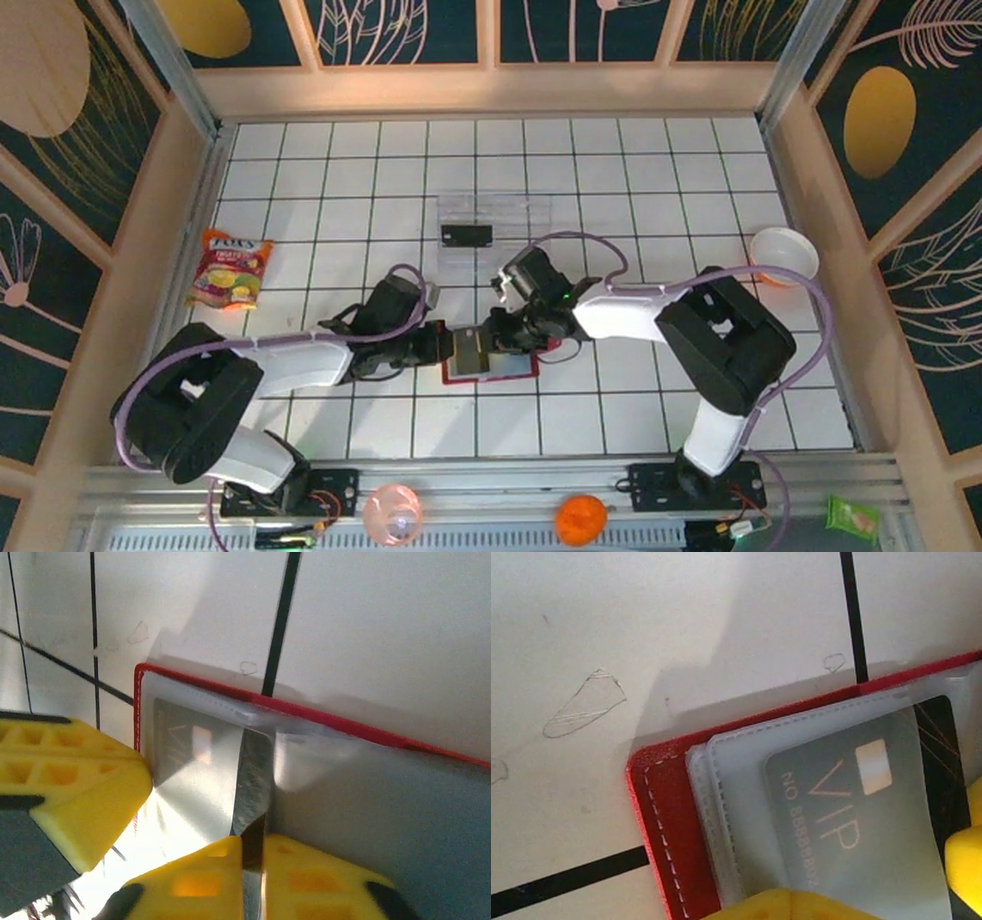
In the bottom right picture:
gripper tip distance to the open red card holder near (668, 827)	29 mm.
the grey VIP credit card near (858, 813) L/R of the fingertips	Right.
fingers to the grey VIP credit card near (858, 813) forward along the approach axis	18 mm.
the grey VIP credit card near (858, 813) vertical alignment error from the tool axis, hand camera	Up by 12 mm.
